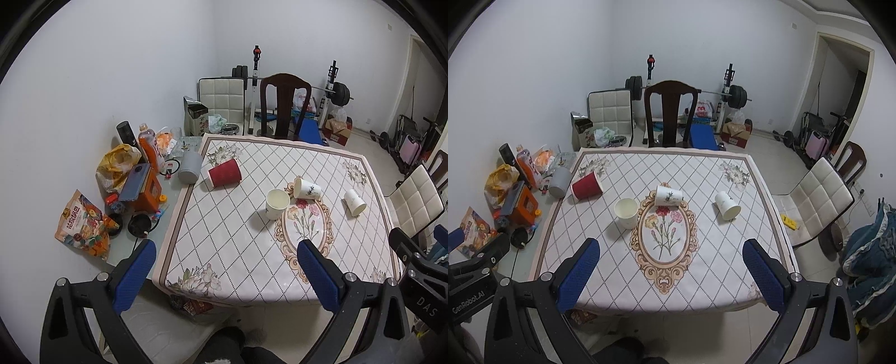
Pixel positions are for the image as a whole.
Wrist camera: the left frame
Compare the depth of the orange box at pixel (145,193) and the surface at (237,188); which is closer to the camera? the orange box at pixel (145,193)
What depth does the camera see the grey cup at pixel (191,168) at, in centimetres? 61.7 cm
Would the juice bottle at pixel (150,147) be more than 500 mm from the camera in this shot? yes
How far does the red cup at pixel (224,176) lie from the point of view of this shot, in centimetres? 60.8 cm
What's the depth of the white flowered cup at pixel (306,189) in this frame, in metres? 0.553 m
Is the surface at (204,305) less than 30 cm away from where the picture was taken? no
